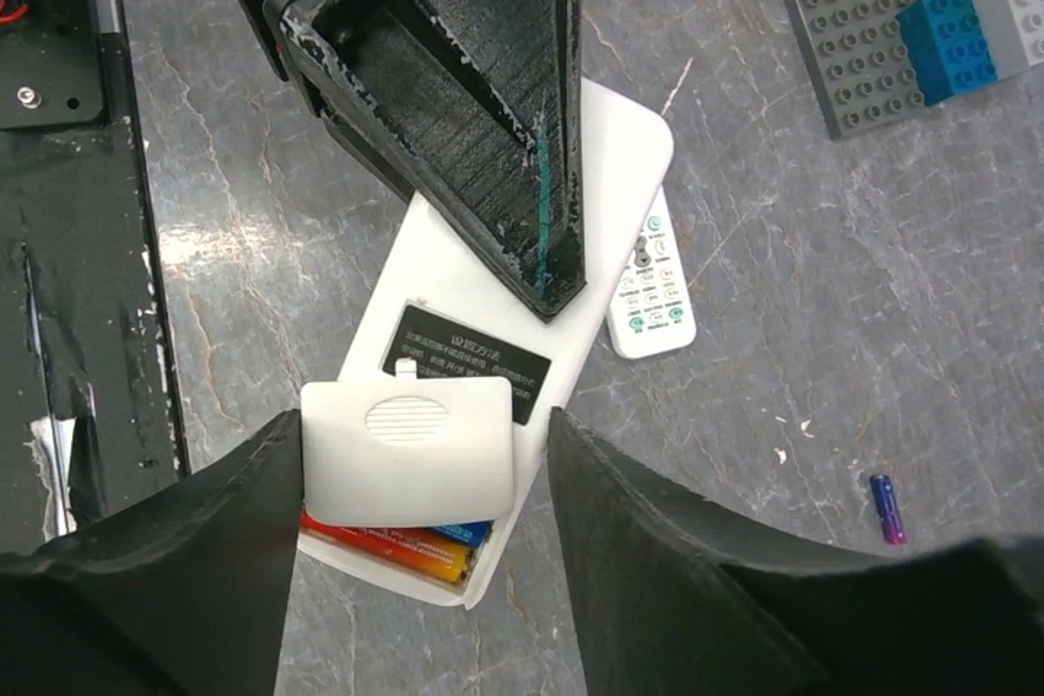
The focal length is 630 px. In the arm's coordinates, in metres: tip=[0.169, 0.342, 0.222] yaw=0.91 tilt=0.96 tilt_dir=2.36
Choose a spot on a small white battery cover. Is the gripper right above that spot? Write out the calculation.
Small white battery cover: at (408, 438)
Going straight down, the gripper lands at: (427, 421)
Error right in the image ≈ -0.006 m
Error up in the image ≈ -0.004 m
Image right, in the arm's axes = (cos(yaw), sin(yaw)) = (cos(0.91), sin(0.91)) = (0.614, 0.790)
Image up, in the arm's axes = (-sin(yaw), cos(yaw)) = (-0.790, 0.614)
Move = error right * image right + error up * image up = -0.006 * (0.614, 0.790) + (-0.004) * (-0.790, 0.614) = (-0.001, -0.007) m
Goal = tip + move = (0.169, 0.342) + (-0.001, -0.007) = (0.168, 0.335) m
Distance to move = sqrt((-0.001)^2 + (-0.007)^2) = 0.007 m
Lined up (within 0.02 m)? 0.007 < 0.02, so yes
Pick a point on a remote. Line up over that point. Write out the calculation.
Remote: at (651, 325)
Going straight down, the gripper lands at: (427, 421)
Error right in the image ≈ 0.156 m
Error up in the image ≈ 0.043 m
Image right, in the arm's axes = (cos(yaw), sin(yaw)) = (cos(0.91), sin(0.91)) = (0.614, 0.790)
Image up, in the arm's axes = (-sin(yaw), cos(yaw)) = (-0.790, 0.614)
Move = error right * image right + error up * image up = 0.156 * (0.614, 0.790) + 0.043 * (-0.790, 0.614) = (0.062, 0.150) m
Goal = tip + move = (0.169, 0.342) + (0.062, 0.150) = (0.231, 0.492) m
Distance to move = sqrt(0.062^2 + 0.150^2) = 0.162 m
Lined up before moving (within 0.02 m)? 0.162 >= 0.02, so no
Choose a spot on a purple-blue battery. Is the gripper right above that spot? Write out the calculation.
Purple-blue battery: at (882, 485)
Going straight down, the gripper lands at: (427, 421)
Error right in the image ≈ 0.321 m
Error up in the image ≈ -0.056 m
Image right, in the arm's axes = (cos(yaw), sin(yaw)) = (cos(0.91), sin(0.91)) = (0.614, 0.790)
Image up, in the arm's axes = (-sin(yaw), cos(yaw)) = (-0.790, 0.614)
Move = error right * image right + error up * image up = 0.321 * (0.614, 0.790) + (-0.056) * (-0.790, 0.614) = (0.241, 0.219) m
Goal = tip + move = (0.169, 0.342) + (0.241, 0.219) = (0.410, 0.561) m
Distance to move = sqrt(0.241^2 + 0.219^2) = 0.326 m
Lined up (within 0.02 m)? 0.326 >= 0.02, so no
